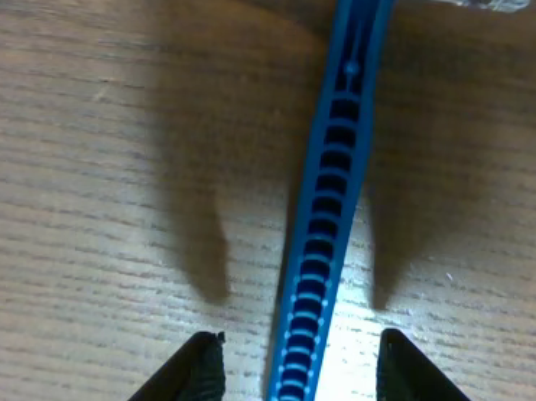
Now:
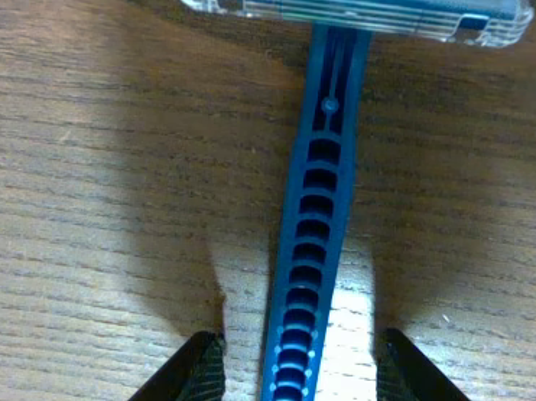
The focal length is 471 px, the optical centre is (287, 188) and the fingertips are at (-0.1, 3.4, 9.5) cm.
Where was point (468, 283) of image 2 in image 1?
[471, 243]
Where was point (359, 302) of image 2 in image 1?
[368, 258]
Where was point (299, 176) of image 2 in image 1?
[320, 136]
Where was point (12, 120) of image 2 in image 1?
[51, 77]
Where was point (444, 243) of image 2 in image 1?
[449, 204]
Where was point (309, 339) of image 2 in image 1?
[320, 308]
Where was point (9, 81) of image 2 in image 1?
[51, 40]
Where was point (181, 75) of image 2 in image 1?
[212, 38]
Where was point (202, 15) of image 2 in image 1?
out of view
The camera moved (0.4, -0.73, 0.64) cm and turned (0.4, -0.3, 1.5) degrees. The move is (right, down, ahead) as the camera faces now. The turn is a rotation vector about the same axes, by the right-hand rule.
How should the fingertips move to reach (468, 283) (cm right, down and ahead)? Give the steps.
Match in image 1: (471, 243)
Lens distortion: small
With the camera's turn undone = (471, 243) rotated by (-0.4, 0.3, -1.5) degrees = (475, 242)
Parallax in y = 242 − 283 = -41 px
Pixels from centre = 242 − 188 = 54 px
Depth = (focal length × move down − pixels from centre × move ahead) ÷ parallax = (471 × (-0.73) − 54 × 0.64) ÷ (-41) = (-343.83 − 34.56) ÷ (-41) = -378.39 ÷ (-41) = 9.2 cm
Right of the camera = (x − centre x) × depth ÷ focal length = (468 − 287) × 9.2 ÷ 471 = 3.5 cm
Down from the camera = (y − centre y) × depth ÷ focal length = (283 − 188) × 9.2 ÷ 471 = 1.9 cm
From the fingertips = (right, down, depth) − fingertips = (3.5, 1.9, 9.2) − (-0.1, 3.4, 9.5) = (3.6, -1.5, -0.3) cm
Would the fingertips close on that exact spot? maybe
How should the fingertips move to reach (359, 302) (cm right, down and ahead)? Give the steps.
Match in image 1: (368, 258)
Lens distortion: small
With the camera's turn undone = (368, 258) rotated by (-0.4, 0.3, -1.5) degrees = (372, 259)
Parallax in y = 259 − 302 = -43 px
Pixels from centre = 259 − 188 = 71 px
Depth = (focal length × move down − pixels from centre × move ahead) ÷ parallax = (471 × (-0.73) − 71 × 0.64) ÷ (-43) = (-343.83 − 45.44) ÷ (-43) = -389.27 ÷ (-43) = 9.1 cm
Right of the camera = (x − centre x) × depth ÷ focal length = (359 − 287) × 9.1 ÷ 471 = 1.4 cm
Down from the camera = (y − centre y) × depth ÷ focal length = (302 − 188) × 9.1 ÷ 471 = 2.2 cm
From the fingertips = (right, down, depth) − fingertips = (1.4, 2.2, 9.1) − (-0.1, 3.4, 9.5) = (1.5, -1.2, -0.4) cm
Would the fingertips close on that exact spot? maybe
